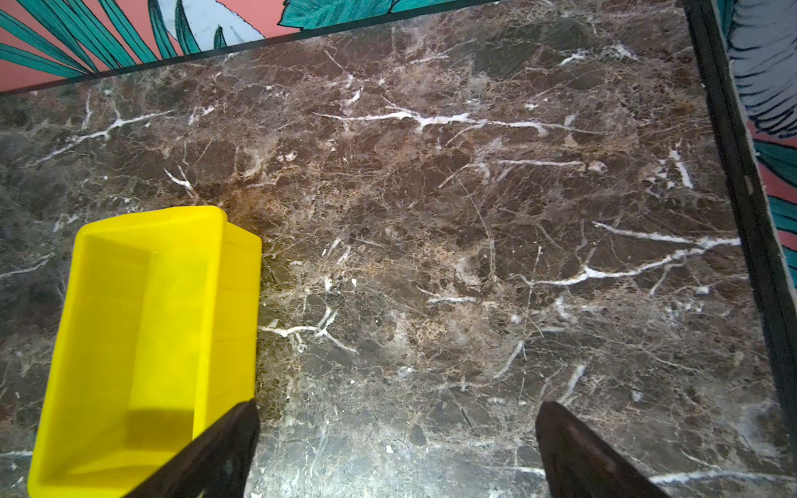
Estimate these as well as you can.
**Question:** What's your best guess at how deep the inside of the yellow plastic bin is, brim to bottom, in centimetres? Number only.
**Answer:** 6.9

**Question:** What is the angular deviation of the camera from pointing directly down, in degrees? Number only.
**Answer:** 16

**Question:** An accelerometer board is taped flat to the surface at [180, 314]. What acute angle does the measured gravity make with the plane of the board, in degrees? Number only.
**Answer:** 87

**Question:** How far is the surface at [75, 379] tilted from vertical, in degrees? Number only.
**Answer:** 3

